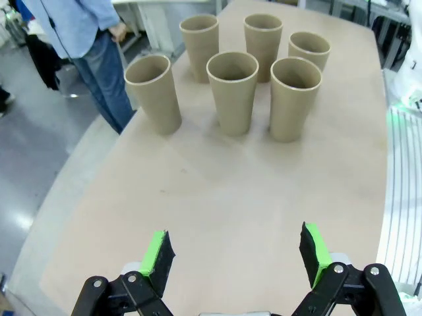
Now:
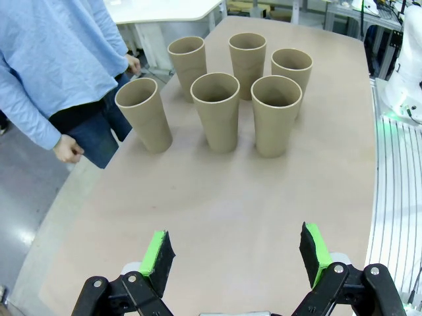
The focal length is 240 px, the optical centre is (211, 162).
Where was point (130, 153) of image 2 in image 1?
[137, 134]
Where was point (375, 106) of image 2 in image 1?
[385, 96]
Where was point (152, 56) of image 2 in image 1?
[155, 38]
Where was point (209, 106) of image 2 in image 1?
[226, 85]
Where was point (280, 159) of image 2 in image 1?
[294, 144]
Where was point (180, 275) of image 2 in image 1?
[192, 263]
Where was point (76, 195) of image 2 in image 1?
[76, 178]
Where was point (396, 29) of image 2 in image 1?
[403, 21]
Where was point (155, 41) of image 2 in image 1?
[159, 23]
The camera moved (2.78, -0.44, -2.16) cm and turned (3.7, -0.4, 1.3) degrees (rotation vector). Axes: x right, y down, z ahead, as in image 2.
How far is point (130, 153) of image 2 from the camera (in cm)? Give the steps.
In image 1: (137, 134)
Lens distortion: small
Without the rotation = (137, 134) rotated by (-3.7, 0.4, -1.3) degrees = (139, 151)
Disparity in x = 139 - 130 = 9 px, too small to triangulate
Depth: about 55.1 cm
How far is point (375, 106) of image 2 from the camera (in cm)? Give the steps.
In image 1: (385, 96)
Lens distortion: too large to triangulate
Depth: about 72.9 cm
